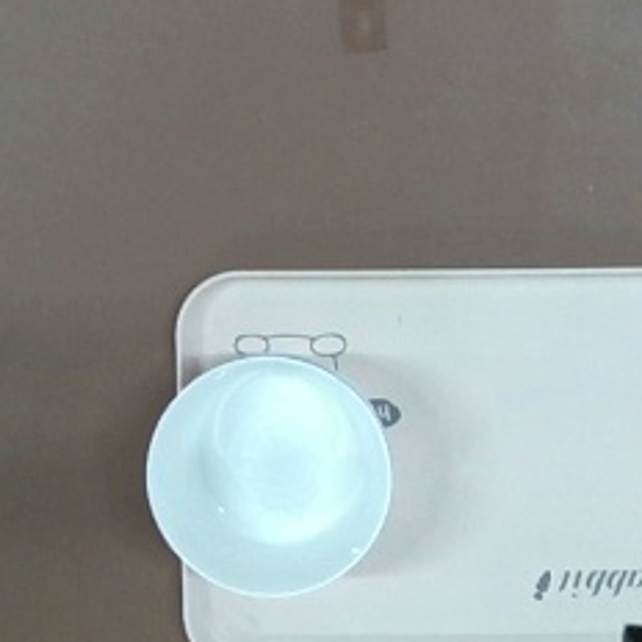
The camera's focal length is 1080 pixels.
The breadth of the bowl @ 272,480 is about 12.0 centimeters.
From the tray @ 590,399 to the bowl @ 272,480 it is 17.3 centimeters.
